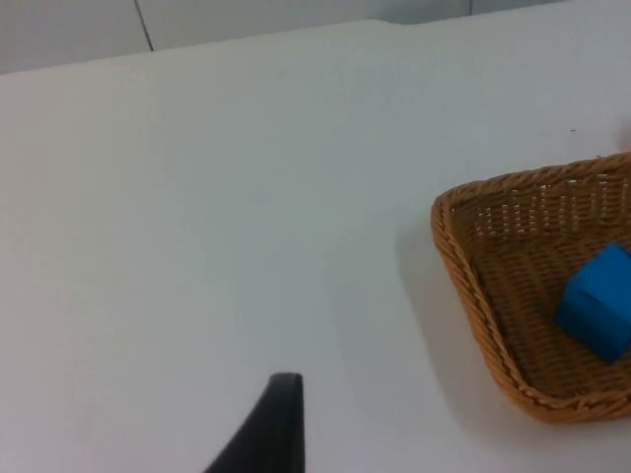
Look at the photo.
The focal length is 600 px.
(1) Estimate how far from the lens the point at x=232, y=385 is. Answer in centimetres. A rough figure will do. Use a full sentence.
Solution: The distance from the camera to the point at x=232, y=385 is 44 centimeters.
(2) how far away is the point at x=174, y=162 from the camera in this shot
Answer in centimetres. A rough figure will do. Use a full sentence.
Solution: Seen from the camera, the point at x=174, y=162 lies at a depth of 61 centimeters.
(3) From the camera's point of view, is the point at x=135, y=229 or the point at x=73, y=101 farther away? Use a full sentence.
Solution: In terms of distance to the camera, between the point at x=73, y=101 and the point at x=135, y=229 the larger belongs to the point at x=73, y=101.
